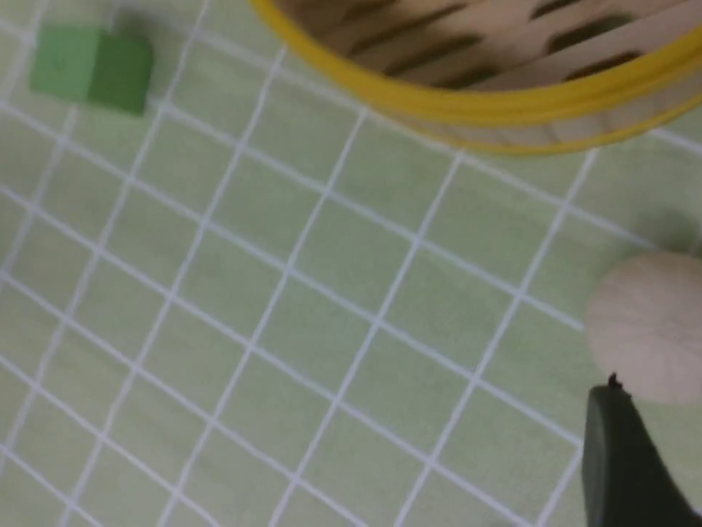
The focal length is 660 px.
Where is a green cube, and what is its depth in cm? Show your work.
Pixel: (91, 70)
Edge pixels: (85, 102), (100, 29)
Span in the image = √((100 − 85)² + (102 − 29)²) = 75 px
Actual span ≈ 3.3 cm
Depth = focal length × actual span / span in the image = 660 × 3.3 / 75 = 29.0 cm
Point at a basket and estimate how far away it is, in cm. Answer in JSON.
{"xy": [510, 75], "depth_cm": 23.8}
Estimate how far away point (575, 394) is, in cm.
25.9
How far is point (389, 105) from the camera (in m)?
0.220
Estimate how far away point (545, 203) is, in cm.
26.7
